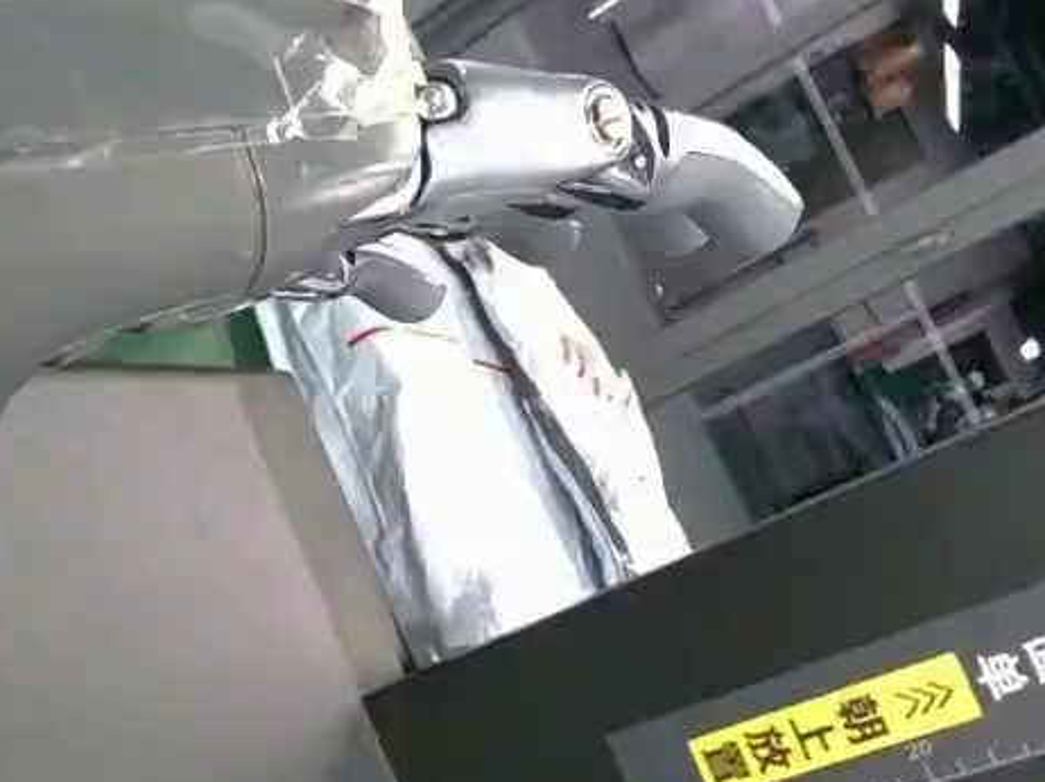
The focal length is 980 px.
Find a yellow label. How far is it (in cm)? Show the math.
Pixel: (908, 704)
Opposite edges: (699, 773), (970, 683)
Span in pixels = sqrt((970 - 699)^2 + (773 - 683)^2) = 286 px
Actual span ≈ 8.6 cm
Distance = focal length * actual span / span in pixels = 980 * 8.6 / 286 = 29.5 cm
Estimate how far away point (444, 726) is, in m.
0.35
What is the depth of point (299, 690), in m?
0.34
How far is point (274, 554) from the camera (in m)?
0.36
